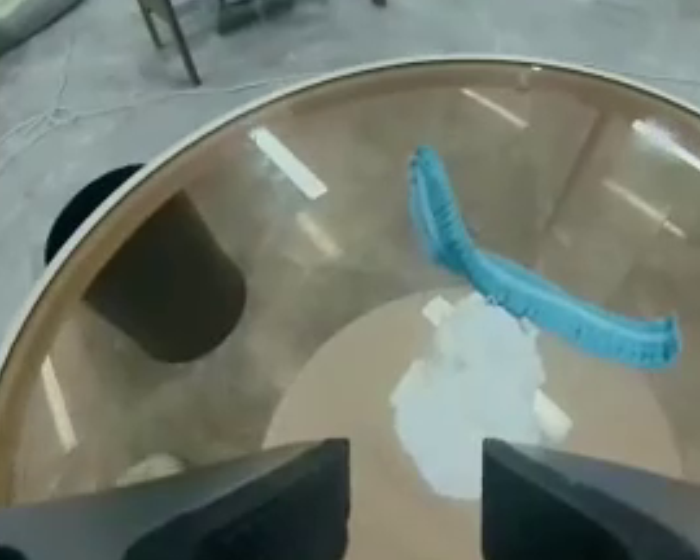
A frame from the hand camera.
Please report the distance between the lens and the spot at 654,107.
Depth: 23.0 centimeters.
Compute the depth of the spot at 164,239 in camera coordinates.
About 24.8 centimeters.
For the log: distance between the spot at 659,68 and the spot at 247,14?
Around 150.5 centimeters.
Estimate how far from the lens the spot at 123,263 is.
About 23.3 centimeters.
what depth is the spot at 659,68 at
About 94.4 centimeters.
Please identify which of the spot at 247,14 and the spot at 154,229 is nearest the camera.
Looks like the spot at 154,229.
